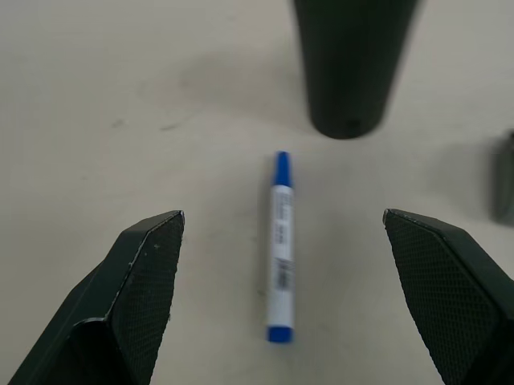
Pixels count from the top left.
Input: Let's figure out how wide the blue-capped marker @ (281, 292) is. Measure in centimeters. Answer in a sentence.
Output: I'd say 1.3 centimeters.
